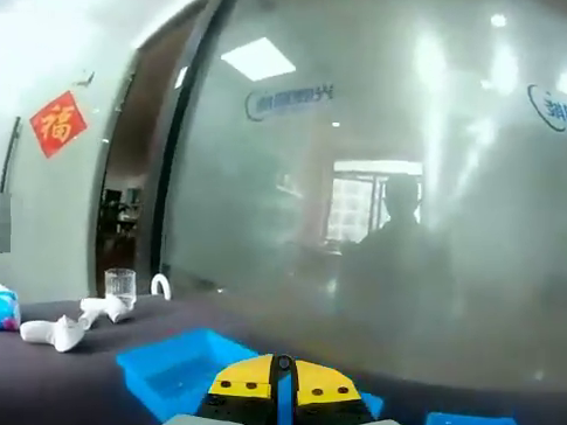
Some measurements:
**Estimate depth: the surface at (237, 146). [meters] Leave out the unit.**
0.601

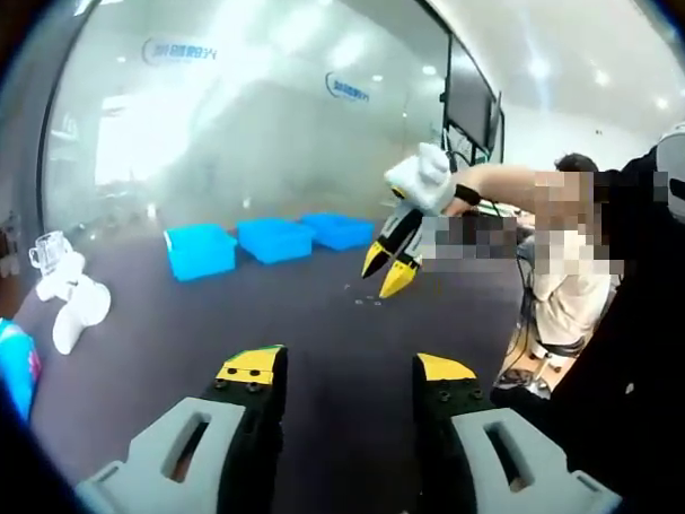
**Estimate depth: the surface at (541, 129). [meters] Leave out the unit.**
1.836

